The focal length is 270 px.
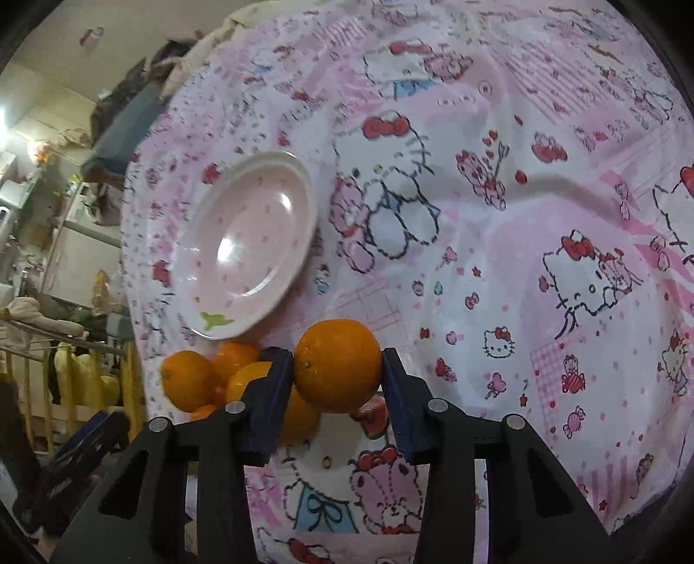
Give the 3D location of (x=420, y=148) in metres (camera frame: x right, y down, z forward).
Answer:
(0.062, -0.104, 0.172)

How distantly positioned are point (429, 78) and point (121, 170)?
0.59 m

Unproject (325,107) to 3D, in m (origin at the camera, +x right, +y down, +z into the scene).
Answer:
(-0.013, -0.208, 0.256)

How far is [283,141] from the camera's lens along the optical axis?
278mm

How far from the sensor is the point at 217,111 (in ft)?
1.33

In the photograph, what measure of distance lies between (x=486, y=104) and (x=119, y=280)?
2209 mm

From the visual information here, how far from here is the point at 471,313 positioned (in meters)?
0.14

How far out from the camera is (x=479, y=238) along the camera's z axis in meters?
0.15

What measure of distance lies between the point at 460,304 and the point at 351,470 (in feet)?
0.40

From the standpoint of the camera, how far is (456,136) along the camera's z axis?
0.549 feet

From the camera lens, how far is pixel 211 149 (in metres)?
0.37

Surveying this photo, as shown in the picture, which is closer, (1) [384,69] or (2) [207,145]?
(1) [384,69]

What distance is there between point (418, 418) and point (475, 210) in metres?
0.15

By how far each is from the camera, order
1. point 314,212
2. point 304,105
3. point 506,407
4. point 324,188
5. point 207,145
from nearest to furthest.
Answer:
point 506,407
point 314,212
point 324,188
point 304,105
point 207,145

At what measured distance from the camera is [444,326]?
0.14m

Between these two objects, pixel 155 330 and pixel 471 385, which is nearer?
pixel 471 385

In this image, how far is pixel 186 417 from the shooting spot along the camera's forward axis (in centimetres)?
23.2
